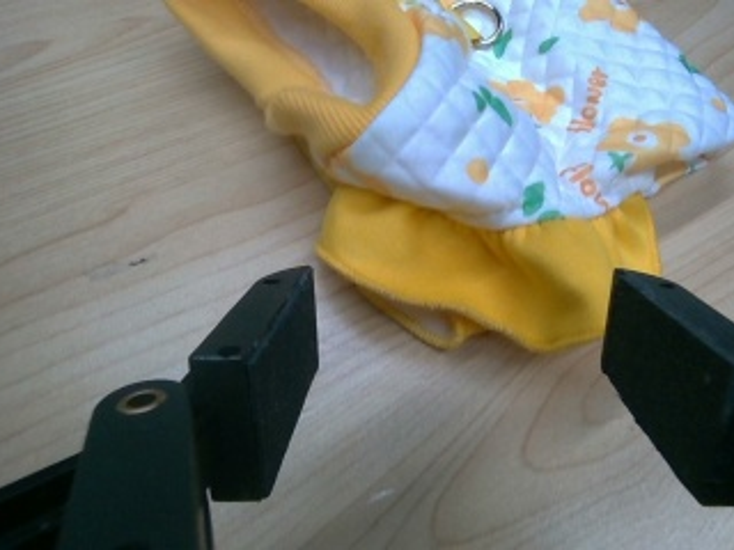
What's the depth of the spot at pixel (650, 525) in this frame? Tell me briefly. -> I'd estimate 117 mm.
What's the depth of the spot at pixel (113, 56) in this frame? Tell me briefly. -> I'd estimate 200 mm.
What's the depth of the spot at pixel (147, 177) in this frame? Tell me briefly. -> I'd estimate 170 mm.
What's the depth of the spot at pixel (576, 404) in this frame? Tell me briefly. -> I'd estimate 132 mm.
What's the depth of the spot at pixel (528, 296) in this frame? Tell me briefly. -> I'd estimate 130 mm.
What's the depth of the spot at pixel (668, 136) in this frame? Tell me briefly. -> I'd estimate 146 mm.
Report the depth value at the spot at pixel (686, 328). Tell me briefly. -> The depth is 70 mm.
